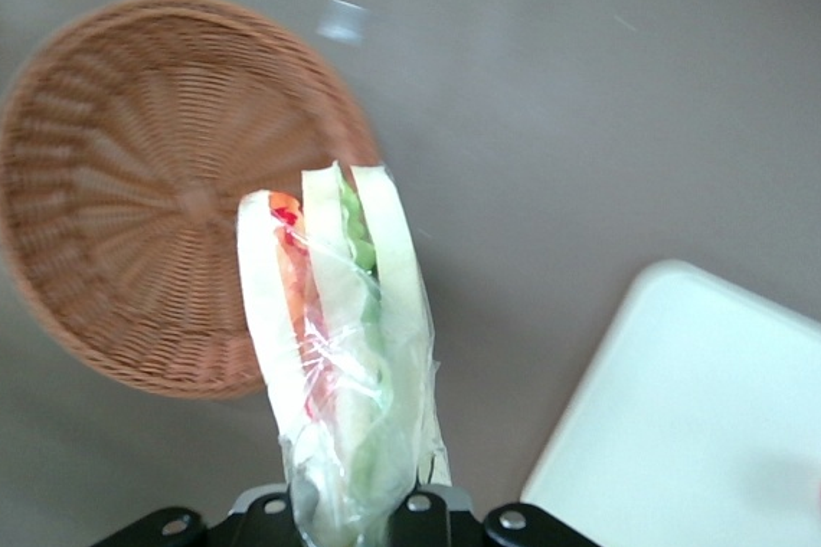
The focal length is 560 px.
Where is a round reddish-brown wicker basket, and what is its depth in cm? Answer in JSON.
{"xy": [167, 107], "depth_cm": 43.7}
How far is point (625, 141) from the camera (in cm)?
43.7
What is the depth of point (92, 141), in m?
0.443
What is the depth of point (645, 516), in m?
0.480
